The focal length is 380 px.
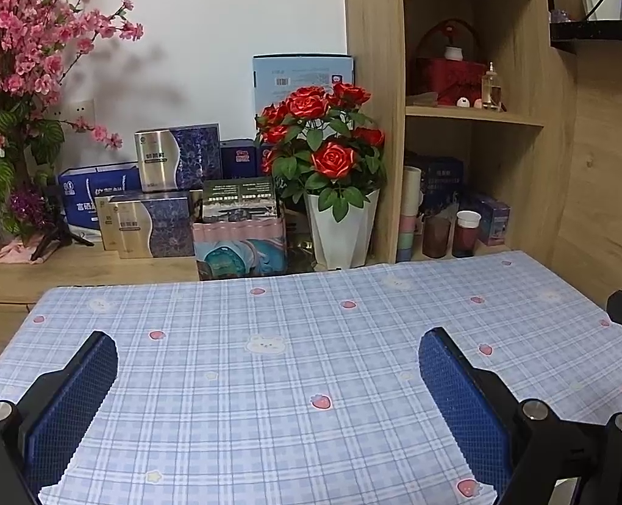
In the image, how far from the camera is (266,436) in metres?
0.429

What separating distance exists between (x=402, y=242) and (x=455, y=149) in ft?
1.497

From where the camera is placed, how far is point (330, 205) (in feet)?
2.388

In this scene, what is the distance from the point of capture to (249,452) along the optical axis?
40.6 centimetres

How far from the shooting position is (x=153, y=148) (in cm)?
84.4

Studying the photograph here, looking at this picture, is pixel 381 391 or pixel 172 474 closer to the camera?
pixel 172 474

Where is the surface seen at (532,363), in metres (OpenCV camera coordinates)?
(0.376, 0.190, 0.533)

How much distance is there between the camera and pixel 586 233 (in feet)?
2.623

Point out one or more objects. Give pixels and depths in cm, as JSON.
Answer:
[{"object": "blue checked tablecloth", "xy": [238, 460], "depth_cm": 39.3}]

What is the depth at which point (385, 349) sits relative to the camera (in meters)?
0.592

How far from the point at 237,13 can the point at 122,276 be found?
30.85 inches

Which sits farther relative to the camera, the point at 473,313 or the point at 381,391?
the point at 473,313

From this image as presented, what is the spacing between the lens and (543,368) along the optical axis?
51.7 cm

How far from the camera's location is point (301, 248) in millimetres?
980

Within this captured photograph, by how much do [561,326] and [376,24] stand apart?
0.751m

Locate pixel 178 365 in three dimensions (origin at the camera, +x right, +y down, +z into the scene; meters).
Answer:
(-0.201, 0.178, 0.540)

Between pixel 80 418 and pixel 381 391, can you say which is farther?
pixel 381 391

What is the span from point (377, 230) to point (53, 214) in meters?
0.916
